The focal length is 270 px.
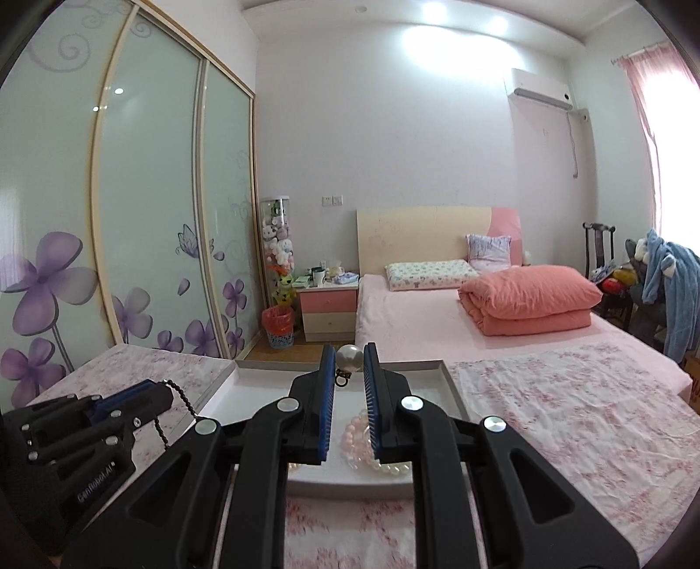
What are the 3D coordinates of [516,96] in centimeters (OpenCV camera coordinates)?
(164.8, -185.0, 178.7)

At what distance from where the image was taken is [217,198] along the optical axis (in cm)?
160.2

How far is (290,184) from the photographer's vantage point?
85.73 inches

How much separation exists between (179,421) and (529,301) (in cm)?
124.3

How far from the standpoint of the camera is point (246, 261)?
2032 mm

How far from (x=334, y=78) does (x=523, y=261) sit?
7.787 feet

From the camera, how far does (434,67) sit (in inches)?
71.23

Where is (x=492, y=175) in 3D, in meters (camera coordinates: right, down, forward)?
(1.274, -0.972, 2.031)

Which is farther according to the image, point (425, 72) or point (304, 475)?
point (425, 72)

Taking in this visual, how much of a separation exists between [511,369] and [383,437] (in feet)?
1.31

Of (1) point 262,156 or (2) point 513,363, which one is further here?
(1) point 262,156

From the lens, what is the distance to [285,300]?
2.17 m

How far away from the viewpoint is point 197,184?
53.21 inches

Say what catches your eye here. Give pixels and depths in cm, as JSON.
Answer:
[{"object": "large pearl pendant", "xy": [349, 358], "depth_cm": 12.1}]

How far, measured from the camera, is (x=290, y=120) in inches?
80.10

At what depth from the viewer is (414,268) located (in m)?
1.97

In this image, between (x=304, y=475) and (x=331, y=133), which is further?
(x=331, y=133)

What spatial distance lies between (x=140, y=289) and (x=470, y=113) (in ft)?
8.99
